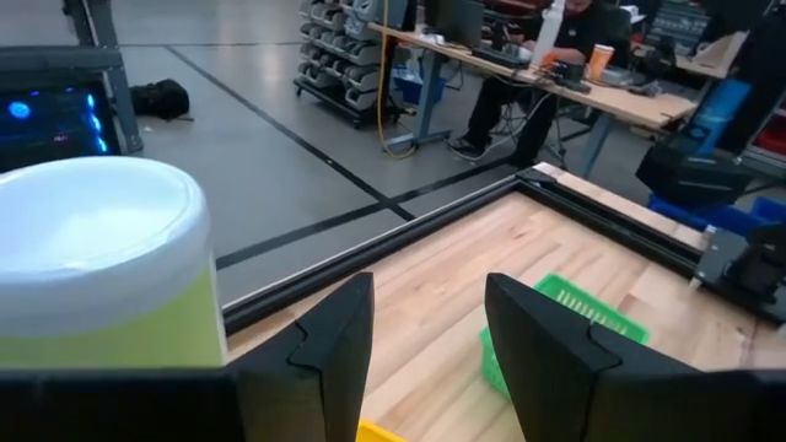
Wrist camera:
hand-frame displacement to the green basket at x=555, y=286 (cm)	17 right, then 17 down, then 31 forward
